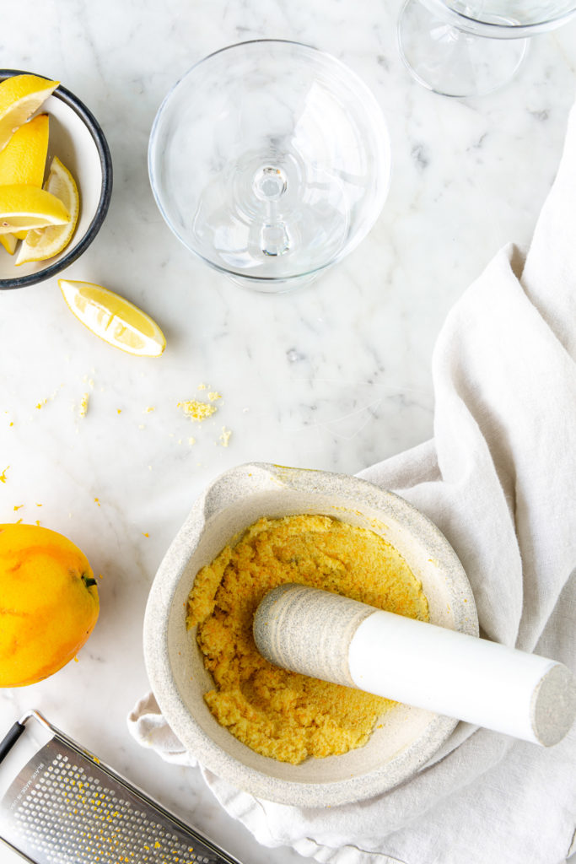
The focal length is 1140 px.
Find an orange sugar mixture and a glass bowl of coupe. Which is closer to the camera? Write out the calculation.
Orange sugar mixture: pixel (274, 688), depth ≈ 47.2 cm
Glass bowl of coupe: pixel (269, 163), depth ≈ 53.0 cm
Comparison: 47.2 < 53.0
Closer: orange sugar mixture
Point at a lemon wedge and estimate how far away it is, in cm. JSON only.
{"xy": [113, 318], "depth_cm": 52.7}
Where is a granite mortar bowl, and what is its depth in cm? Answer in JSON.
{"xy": [185, 657], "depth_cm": 44.5}
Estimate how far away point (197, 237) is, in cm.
51.8
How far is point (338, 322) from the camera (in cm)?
54.0
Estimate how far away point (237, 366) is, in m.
0.540
